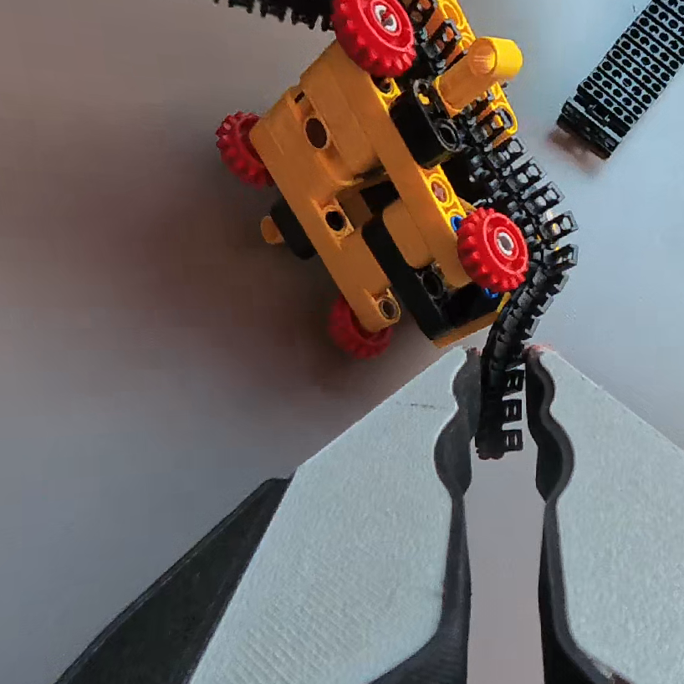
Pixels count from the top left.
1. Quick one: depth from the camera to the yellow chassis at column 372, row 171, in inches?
Around 6.3 inches.
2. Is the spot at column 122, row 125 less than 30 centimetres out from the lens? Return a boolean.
True
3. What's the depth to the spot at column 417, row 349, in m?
Around 0.193 metres.
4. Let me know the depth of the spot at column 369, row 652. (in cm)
Around 6.9 centimetres.
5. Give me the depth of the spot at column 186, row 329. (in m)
Around 0.194 metres.
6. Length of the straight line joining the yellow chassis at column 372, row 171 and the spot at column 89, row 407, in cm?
Around 9.2 centimetres.
